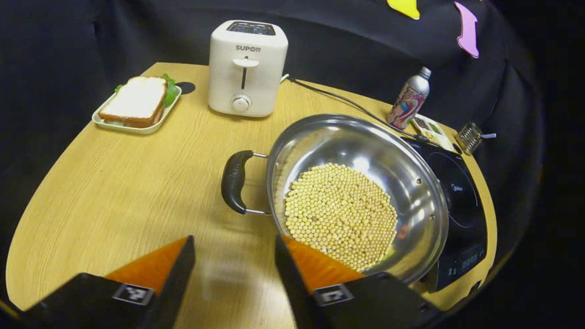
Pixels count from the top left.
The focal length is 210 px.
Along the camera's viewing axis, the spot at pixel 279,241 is 14.6 cm out.
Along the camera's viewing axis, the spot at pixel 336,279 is 9.5 cm out.
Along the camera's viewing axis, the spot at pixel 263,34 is 26.8 cm out.
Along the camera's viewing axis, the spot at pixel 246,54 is 23.9 cm out.
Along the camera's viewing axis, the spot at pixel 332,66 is 56.8 cm out.
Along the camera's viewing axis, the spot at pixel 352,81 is 62.1 cm out.
